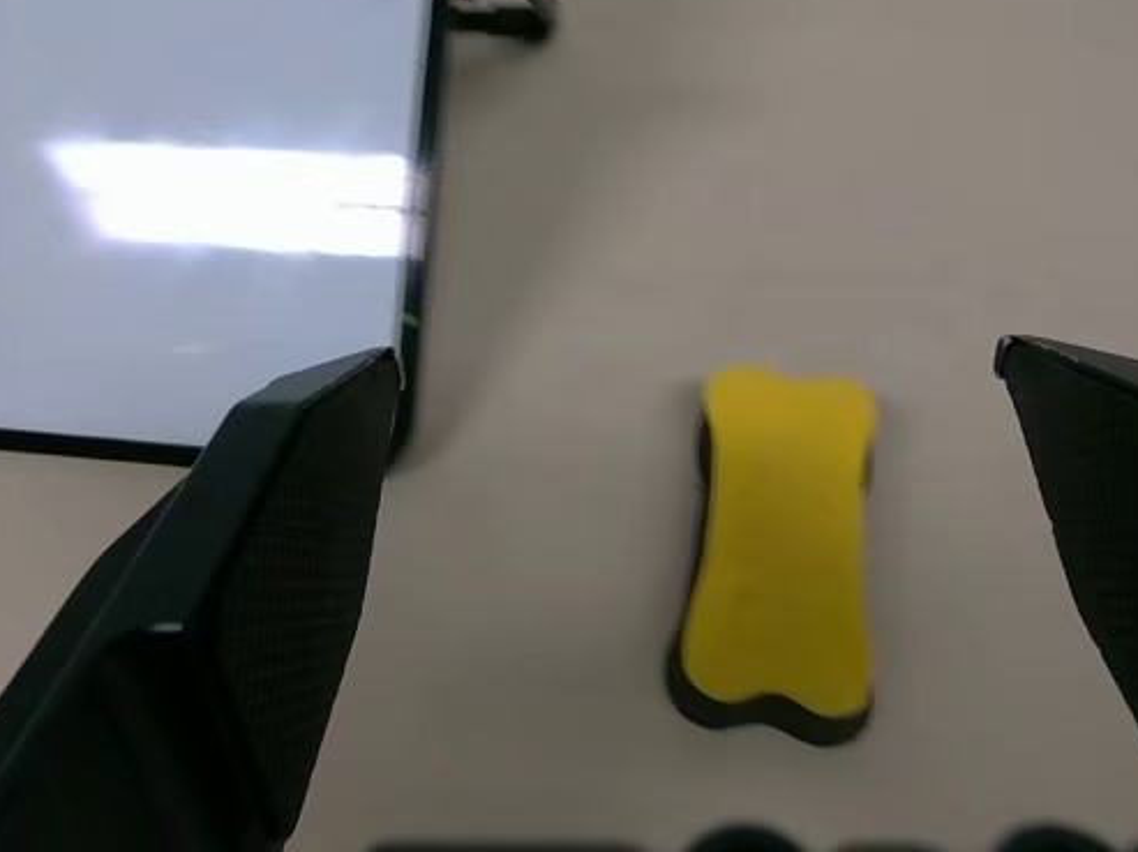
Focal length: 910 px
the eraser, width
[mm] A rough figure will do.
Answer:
33 mm
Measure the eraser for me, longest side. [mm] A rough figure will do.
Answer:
72 mm
